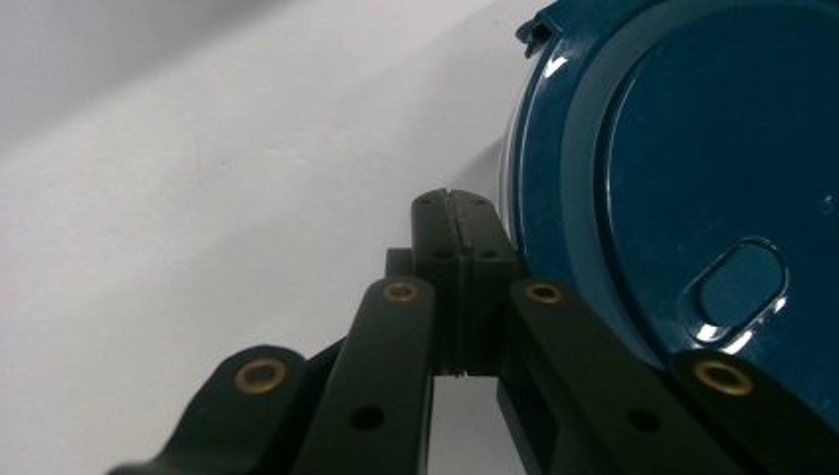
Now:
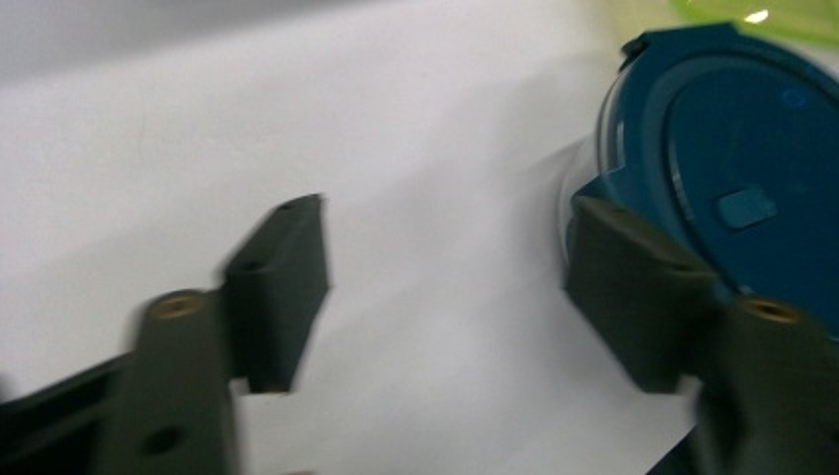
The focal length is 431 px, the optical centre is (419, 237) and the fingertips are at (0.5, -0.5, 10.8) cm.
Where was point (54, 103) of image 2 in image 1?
[101, 141]
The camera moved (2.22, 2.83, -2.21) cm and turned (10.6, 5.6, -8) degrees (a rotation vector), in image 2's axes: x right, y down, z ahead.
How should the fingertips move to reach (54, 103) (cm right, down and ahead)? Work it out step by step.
In image 1: (101, 141)
Lens distortion: small
With the camera's turn undone = (101, 141) rotated by (-10.6, -5.6, 8) degrees = (56, 170)
Shift in y = 170 − 103 = 67 px
Pixels from centre = 170 − 237 = -67 px
Depth = (focal length × move down − pixels from centre × move ahead) / shift = (431 × 2.83 − (-67) × (-2.21)) / 67 = (1219.73 − 148.07) / 67 = 1071.66 / 67 = 16.0 cm
Right of the camera ≈ -13.7 cm
Down from the camera ≈ -5.0 cm
Offset = (right, down, depth) − fingertips = (-13.7, -5.0, 16.0) − (0.5, -0.5, 10.8) = (-14.2, -4.5, 5.2) cm
Between the fingers? no
